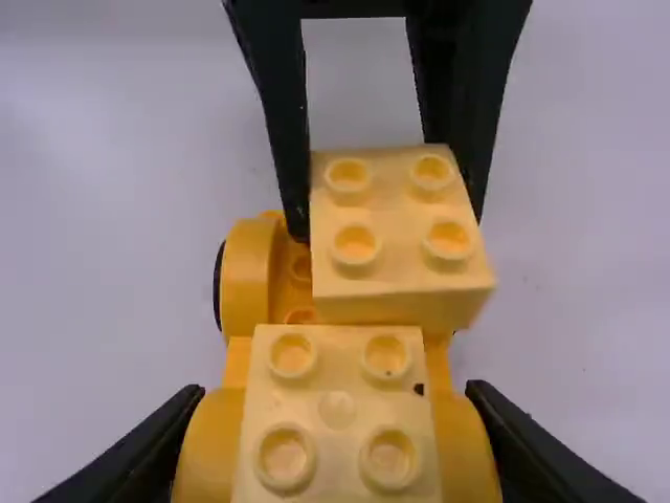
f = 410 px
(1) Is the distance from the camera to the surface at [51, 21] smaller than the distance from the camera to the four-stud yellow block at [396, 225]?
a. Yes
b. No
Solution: b.
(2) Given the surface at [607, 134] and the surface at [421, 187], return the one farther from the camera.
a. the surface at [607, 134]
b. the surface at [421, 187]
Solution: a.
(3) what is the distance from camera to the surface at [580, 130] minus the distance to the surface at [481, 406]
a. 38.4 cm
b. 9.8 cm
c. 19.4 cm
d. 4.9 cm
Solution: b.
